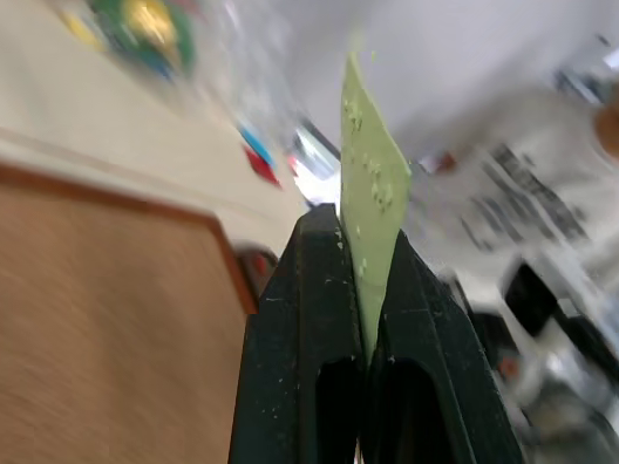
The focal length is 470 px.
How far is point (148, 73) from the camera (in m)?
0.449
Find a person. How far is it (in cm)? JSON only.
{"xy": [555, 195], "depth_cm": 95.0}
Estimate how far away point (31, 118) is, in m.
0.295
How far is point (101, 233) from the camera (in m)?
0.291
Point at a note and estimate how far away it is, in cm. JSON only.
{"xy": [373, 165], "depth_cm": 6.8}
